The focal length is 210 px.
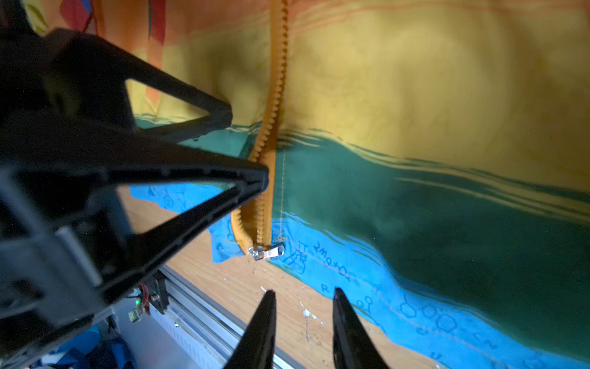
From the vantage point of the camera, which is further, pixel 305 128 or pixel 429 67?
pixel 305 128

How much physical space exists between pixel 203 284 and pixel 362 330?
230mm

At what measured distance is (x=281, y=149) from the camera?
0.427 feet

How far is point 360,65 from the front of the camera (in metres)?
0.09

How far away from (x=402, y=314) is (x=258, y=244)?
9.8 centimetres

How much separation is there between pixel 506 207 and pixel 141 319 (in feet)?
1.88

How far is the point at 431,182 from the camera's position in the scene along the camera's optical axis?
91 mm

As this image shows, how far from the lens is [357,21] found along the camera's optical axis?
8.9 cm

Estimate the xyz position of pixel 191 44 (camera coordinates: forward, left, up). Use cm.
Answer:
(15.3, 7.8, 9.6)

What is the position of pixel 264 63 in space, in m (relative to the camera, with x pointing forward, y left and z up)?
(0.122, 0.019, 0.066)

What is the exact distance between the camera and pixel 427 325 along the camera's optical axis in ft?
0.34

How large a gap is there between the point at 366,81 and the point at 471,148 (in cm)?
4.9

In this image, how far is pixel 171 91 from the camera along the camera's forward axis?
0.12 meters

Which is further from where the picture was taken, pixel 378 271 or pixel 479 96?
pixel 378 271

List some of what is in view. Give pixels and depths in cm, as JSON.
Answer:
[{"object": "silver slider", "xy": [266, 252], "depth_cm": 15.2}]

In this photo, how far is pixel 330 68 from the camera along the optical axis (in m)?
0.10

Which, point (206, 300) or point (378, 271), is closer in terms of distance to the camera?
point (378, 271)

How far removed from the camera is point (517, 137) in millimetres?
74
